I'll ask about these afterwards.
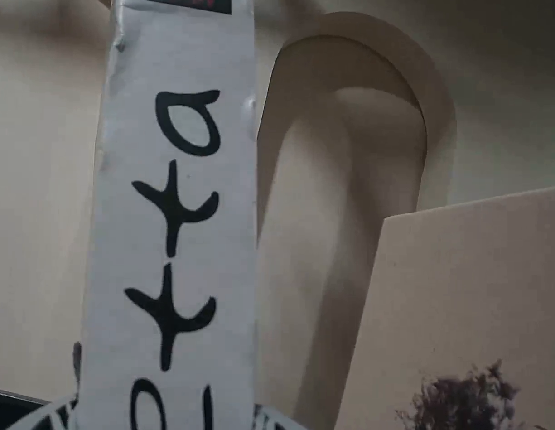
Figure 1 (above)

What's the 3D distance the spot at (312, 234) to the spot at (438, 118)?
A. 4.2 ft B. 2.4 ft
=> B
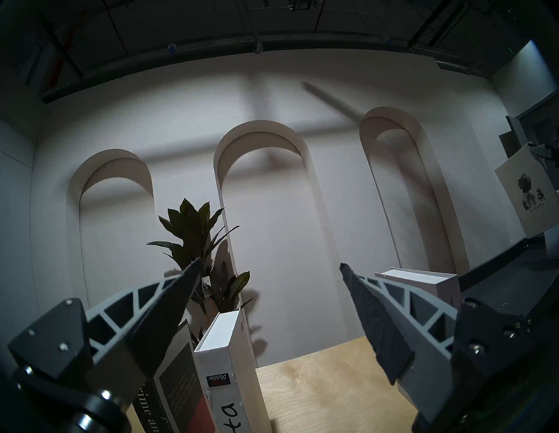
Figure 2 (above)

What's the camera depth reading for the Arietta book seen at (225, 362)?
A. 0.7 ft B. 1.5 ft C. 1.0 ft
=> A
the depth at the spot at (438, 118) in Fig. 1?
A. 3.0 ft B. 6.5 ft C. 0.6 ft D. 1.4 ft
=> B
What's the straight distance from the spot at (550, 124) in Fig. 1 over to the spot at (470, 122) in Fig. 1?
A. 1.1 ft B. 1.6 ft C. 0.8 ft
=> B
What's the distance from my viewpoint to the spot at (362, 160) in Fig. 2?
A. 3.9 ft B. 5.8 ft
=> B
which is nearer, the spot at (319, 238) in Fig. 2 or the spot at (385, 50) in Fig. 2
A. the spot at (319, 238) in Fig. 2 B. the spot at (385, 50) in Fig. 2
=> A
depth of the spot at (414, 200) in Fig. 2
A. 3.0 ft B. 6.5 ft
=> B
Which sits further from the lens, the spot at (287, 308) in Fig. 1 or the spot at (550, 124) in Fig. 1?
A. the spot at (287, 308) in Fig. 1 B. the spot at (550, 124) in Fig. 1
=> B
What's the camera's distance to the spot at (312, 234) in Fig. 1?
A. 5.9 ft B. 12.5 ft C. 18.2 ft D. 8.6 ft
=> A
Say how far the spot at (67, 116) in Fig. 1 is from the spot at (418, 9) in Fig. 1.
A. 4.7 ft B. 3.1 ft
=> A
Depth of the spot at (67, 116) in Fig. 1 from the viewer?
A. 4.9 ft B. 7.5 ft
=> A
